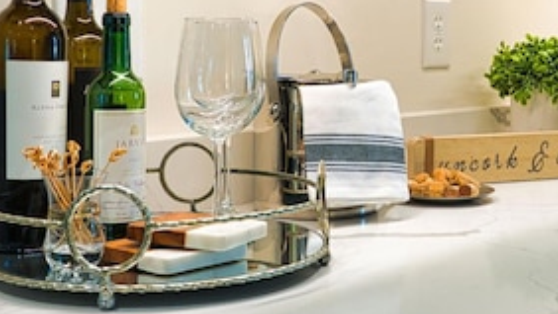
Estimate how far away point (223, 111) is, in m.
1.08
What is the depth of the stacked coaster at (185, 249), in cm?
93.5
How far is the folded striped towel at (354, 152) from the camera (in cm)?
127.4
